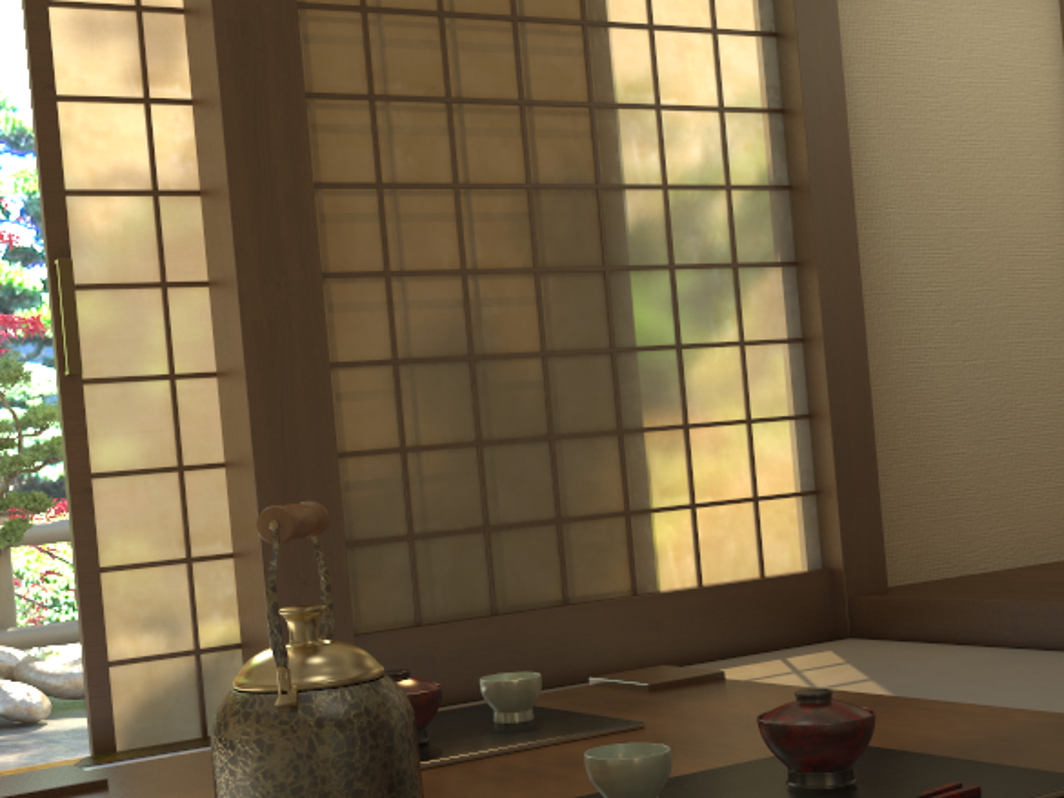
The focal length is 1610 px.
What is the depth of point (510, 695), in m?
1.903
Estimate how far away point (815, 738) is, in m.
1.371
